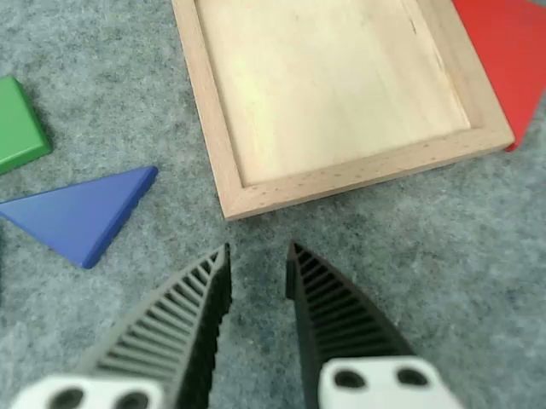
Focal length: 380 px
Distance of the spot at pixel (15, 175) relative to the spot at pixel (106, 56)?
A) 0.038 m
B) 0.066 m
B
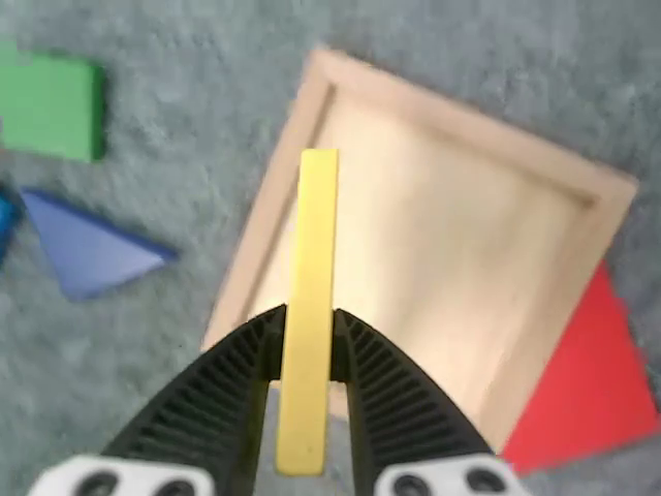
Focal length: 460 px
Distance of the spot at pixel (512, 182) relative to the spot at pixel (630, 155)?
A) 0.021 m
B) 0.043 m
B
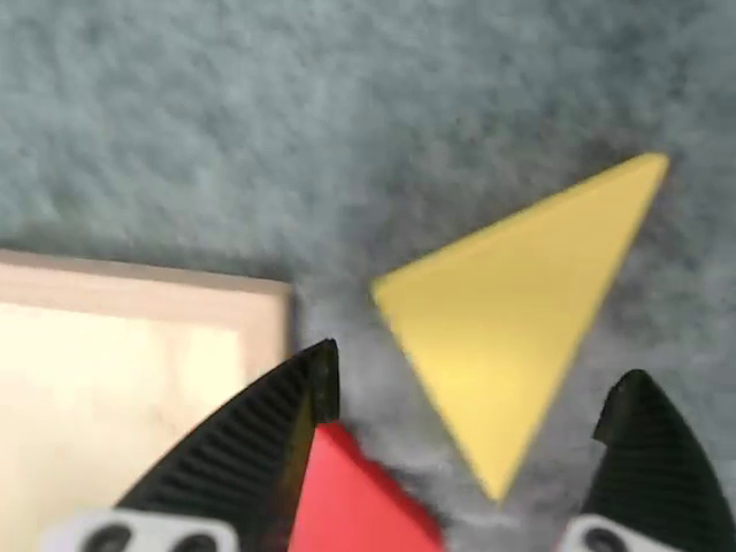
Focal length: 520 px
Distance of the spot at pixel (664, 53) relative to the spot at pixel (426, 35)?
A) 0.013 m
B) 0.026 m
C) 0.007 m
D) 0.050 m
D
